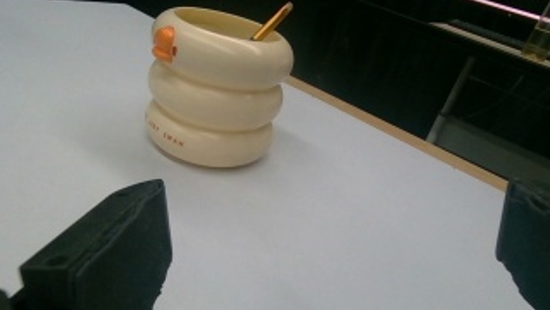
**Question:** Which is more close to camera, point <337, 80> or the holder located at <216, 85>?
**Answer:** The holder located at <216, 85>

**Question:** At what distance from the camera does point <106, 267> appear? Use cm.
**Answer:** 6.4 cm

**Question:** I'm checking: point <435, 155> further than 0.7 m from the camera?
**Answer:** Nope

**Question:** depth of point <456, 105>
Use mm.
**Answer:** 1607 mm

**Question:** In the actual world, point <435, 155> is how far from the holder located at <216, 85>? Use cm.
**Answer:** 33.8 cm

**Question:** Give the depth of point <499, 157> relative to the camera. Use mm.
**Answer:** 1577 mm

